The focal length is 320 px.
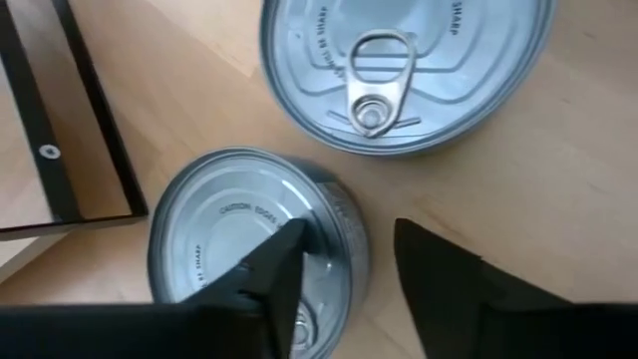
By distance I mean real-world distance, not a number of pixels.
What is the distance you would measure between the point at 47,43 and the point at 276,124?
150 mm

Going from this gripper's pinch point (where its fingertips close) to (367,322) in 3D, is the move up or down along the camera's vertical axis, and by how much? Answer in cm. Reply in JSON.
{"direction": "down", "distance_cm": 4.1}

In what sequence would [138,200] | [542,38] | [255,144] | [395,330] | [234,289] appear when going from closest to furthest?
[234,289] → [542,38] → [395,330] → [255,144] → [138,200]

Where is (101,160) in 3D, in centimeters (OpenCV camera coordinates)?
(-11.6, -1.0, 17.3)

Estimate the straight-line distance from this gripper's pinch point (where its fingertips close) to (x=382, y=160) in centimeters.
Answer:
3.8

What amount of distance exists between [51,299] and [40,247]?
86mm

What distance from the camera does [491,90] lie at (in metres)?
0.089

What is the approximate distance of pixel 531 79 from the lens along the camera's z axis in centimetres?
11.2

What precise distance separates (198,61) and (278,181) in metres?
0.098

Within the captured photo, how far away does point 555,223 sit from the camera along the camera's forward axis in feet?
0.361

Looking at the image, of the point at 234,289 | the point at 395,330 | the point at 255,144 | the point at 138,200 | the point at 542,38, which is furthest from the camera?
the point at 138,200

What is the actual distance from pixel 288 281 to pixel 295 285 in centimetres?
1.0

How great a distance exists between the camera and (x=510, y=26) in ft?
0.286

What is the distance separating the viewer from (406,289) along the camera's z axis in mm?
96

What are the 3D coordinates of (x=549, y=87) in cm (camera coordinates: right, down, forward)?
(8.0, -3.2, 11.1)

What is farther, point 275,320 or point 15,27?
point 15,27

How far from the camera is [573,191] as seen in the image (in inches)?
4.26

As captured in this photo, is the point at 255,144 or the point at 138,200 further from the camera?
the point at 138,200

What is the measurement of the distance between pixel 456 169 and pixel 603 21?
0.214ft

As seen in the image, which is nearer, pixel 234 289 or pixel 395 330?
pixel 234 289

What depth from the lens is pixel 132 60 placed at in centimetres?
18.4

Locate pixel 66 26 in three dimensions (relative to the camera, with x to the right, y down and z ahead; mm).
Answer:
(-152, -92, 195)

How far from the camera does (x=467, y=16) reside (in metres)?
0.092

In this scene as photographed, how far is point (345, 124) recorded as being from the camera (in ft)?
0.347

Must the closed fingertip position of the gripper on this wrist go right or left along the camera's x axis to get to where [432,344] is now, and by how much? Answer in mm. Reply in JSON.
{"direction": "right", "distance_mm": 18}

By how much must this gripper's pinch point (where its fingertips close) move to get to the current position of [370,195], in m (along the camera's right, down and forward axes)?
(0.011, -0.012, 0.024)

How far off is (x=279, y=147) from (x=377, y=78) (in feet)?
0.202
